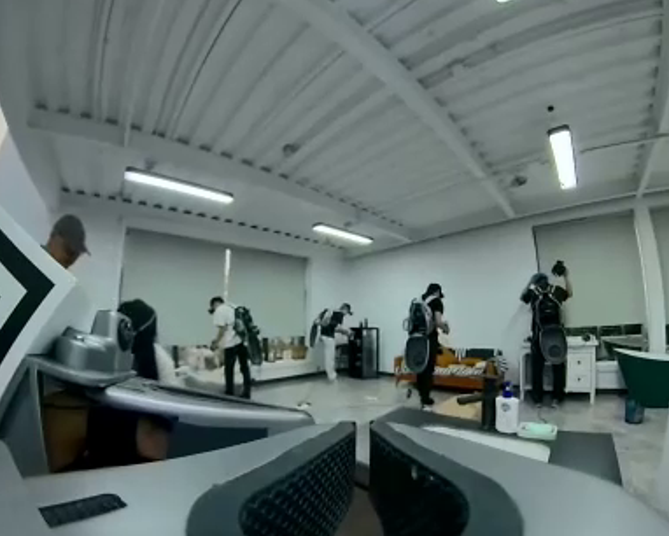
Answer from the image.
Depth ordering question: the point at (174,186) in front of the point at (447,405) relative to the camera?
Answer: no
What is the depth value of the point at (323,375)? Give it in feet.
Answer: Close to 16.3 feet.
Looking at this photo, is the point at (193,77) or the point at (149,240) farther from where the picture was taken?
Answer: The point at (149,240), it's more distant.
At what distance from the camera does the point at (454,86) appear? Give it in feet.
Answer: 5.6 feet.
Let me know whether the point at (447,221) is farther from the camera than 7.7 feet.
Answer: yes
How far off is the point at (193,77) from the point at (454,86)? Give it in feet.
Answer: Looks like 6.3 feet.
